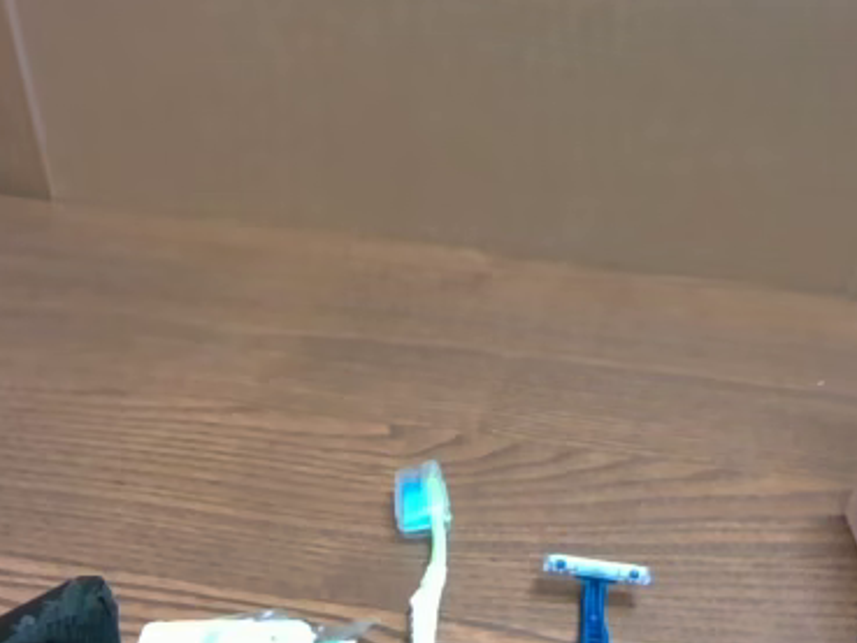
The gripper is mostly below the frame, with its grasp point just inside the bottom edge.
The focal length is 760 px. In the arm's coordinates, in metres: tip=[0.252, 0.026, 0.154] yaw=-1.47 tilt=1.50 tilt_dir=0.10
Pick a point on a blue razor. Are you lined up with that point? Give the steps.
Blue razor: at (598, 572)
Going straight down, the gripper lands: below the image
Offset right in the image ≈ 0.058 m
Offset up in the image ≈ 0.159 m
Image right, in the arm's axes = (cos(yaw), sin(yaw)) = (cos(-1.47), sin(-1.47)) = (0.101, -0.995)
Image up, in the arm's axes = (-sin(yaw), cos(yaw)) = (0.995, 0.101)
Move = offset right × image right + offset up × image up = 0.058 × (0.101, -0.995) + 0.159 × (0.995, 0.101) = (0.164, -0.042) m
New position = tip + move = (0.252, 0.026) + (0.164, -0.042) = (0.416, -0.016) m
Distance to move = √(0.164² + (-0.042)²) = 0.169 m
Lined up (within 0.02 m)? 0.169 ≥ 0.02, so no
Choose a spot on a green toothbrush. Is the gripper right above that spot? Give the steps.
Green toothbrush: at (423, 502)
Going straight down, the gripper lands: below the image
Offset right in the image ≈ -0.017 m
Offset up in the image ≈ 0.197 m
Image right, in the arm's axes = (cos(yaw), sin(yaw)) = (cos(-1.47), sin(-1.47)) = (0.101, -0.995)
Image up, in the arm's axes = (-sin(yaw), cos(yaw)) = (0.995, 0.101)
Move = offset right × image right + offset up × image up = -0.017 × (0.101, -0.995) + 0.197 × (0.995, 0.101) = (0.194, 0.037) m
New position = tip + move = (0.252, 0.026) + (0.194, 0.037) = (0.446, 0.063) m
Distance to move = √(0.194² + 0.037²) = 0.197 m
Lined up (within 0.02 m)? 0.197 ≥ 0.02, so no
